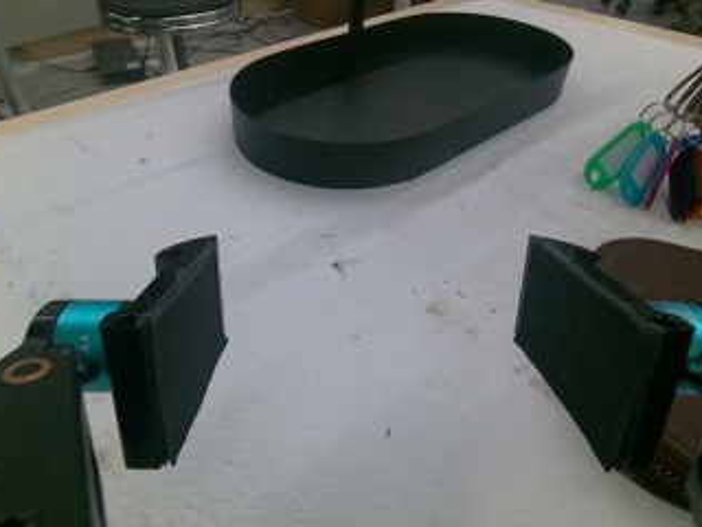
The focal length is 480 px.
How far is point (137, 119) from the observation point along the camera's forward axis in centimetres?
33.7

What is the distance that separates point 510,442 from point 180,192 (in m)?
0.213

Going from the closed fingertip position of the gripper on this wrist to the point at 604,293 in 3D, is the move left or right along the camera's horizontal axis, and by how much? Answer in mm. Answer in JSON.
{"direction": "right", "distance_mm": 40}

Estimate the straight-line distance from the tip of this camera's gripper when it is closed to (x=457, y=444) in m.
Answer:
0.084

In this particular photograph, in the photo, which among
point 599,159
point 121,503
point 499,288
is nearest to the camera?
point 121,503

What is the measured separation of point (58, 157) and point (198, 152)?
0.297 ft

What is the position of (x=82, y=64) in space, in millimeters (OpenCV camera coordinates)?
(-1174, -868, 2013)

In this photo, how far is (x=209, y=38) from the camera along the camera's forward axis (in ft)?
7.510

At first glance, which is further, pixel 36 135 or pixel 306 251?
pixel 36 135

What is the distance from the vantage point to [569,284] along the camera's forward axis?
9.4cm

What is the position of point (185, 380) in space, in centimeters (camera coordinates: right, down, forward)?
(-3.0, 2.1, 8.3)

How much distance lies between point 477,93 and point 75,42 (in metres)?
2.286

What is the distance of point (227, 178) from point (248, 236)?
0.187ft

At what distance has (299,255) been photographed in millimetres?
236

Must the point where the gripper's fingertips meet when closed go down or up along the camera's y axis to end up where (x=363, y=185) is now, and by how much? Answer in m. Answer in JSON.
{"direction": "up", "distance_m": 0.053}

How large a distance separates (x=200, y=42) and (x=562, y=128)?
229.2cm

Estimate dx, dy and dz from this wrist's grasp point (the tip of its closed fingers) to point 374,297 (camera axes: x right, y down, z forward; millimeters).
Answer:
(6, 8, 103)

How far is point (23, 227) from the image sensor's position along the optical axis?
244 millimetres

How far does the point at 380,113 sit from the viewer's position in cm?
35.5

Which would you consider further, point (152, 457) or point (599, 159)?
point (599, 159)

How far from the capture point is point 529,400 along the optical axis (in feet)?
0.596

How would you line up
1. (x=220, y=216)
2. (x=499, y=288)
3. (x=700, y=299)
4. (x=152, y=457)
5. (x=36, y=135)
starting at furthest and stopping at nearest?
(x=36, y=135) > (x=220, y=216) > (x=499, y=288) > (x=700, y=299) > (x=152, y=457)

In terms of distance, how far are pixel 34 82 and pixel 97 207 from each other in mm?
2113

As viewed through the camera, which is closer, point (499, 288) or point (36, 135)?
point (499, 288)

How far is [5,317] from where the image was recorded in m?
0.199

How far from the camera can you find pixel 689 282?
0.632 feet

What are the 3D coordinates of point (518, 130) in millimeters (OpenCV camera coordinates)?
(118, -94, 340)
